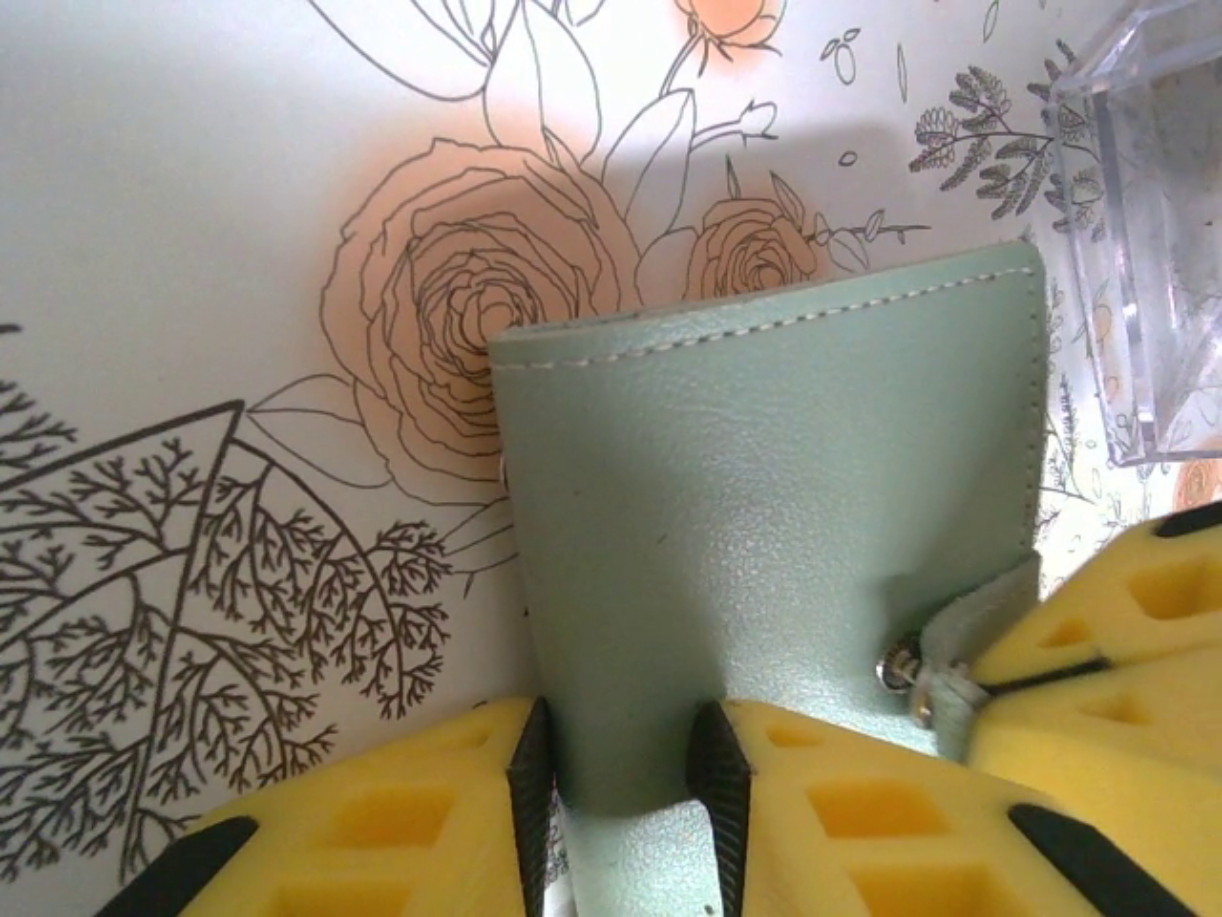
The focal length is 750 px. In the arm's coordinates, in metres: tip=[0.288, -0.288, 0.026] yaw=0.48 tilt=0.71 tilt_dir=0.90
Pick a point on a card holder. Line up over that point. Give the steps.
Card holder: at (764, 518)
Going straight down, the gripper lands at: (631, 732)
Error right in the image: about 0.010 m
Error up in the image: about 0.028 m
Image right, in the arm's axes = (cos(yaw), sin(yaw)) = (cos(0.48), sin(0.48)) = (0.887, 0.462)
Image up, in the arm's axes = (-sin(yaw), cos(yaw)) = (-0.462, 0.887)
Move = error right * image right + error up * image up = 0.010 * (0.887, 0.462) + 0.028 * (-0.462, 0.887) = (-0.004, 0.029) m
Goal = tip + move = (0.288, -0.288) + (-0.004, 0.029) = (0.284, -0.259) m
Length of the move = sqrt((-0.004)^2 + 0.029^2) = 0.029 m
Lined up to begin with (within 0.02 m)? 0.029 >= 0.02, so no
